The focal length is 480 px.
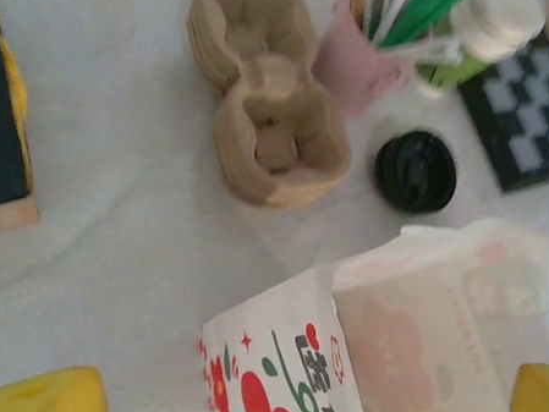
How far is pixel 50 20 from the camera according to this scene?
17.69 inches

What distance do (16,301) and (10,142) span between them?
11.7 centimetres

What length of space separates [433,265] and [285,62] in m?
0.227

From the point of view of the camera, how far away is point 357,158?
52.4 centimetres

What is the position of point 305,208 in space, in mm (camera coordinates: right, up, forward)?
(31, -3, 479)

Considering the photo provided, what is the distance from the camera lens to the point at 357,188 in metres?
0.510

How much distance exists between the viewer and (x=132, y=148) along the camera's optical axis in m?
0.436

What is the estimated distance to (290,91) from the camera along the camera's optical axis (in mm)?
418

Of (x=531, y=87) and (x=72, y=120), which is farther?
(x=531, y=87)

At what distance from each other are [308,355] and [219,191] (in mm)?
268

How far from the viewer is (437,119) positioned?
0.590 meters

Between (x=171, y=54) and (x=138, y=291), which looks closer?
(x=138, y=291)

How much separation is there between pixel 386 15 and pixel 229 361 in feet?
1.172

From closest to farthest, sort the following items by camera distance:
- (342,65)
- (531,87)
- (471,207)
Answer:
(342,65)
(471,207)
(531,87)

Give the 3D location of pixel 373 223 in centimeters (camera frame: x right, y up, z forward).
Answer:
(10.5, -1.8, 50.3)

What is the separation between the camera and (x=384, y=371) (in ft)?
1.157

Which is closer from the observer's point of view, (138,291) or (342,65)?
(138,291)

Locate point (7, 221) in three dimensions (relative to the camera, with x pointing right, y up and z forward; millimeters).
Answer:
(-195, -12, 362)

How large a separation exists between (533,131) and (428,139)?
0.187m

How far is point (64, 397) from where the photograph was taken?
0.265ft

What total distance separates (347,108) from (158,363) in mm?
313

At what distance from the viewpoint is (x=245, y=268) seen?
0.436 meters

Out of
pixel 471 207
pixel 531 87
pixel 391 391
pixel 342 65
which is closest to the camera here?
pixel 391 391
